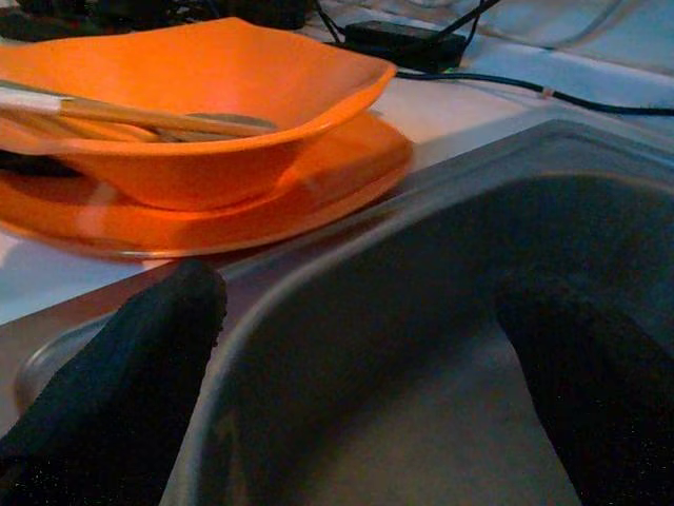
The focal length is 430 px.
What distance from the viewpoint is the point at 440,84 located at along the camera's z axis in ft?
1.379

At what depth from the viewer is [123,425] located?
0.060 m

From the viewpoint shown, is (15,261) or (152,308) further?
(15,261)

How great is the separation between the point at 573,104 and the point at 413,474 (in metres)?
0.344

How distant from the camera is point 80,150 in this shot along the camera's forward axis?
0.443 ft

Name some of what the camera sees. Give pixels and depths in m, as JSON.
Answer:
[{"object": "orange plate", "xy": [316, 185], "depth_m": 0.240}]

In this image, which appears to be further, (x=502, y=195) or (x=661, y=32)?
(x=661, y=32)

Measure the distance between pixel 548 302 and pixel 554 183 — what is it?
0.792 feet

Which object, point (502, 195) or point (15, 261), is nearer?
point (15, 261)

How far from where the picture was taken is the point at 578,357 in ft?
0.236

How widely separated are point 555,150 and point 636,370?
0.291 meters

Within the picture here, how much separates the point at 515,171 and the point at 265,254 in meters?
0.187

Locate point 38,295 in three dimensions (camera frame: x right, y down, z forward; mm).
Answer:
(-118, 19, 166)

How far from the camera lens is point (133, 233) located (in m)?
0.194

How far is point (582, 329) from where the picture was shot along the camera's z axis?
72 mm

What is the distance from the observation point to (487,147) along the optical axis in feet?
1.005

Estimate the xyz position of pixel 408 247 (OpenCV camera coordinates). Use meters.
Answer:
(0.039, 0.000, 0.232)

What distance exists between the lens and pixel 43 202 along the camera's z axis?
208mm
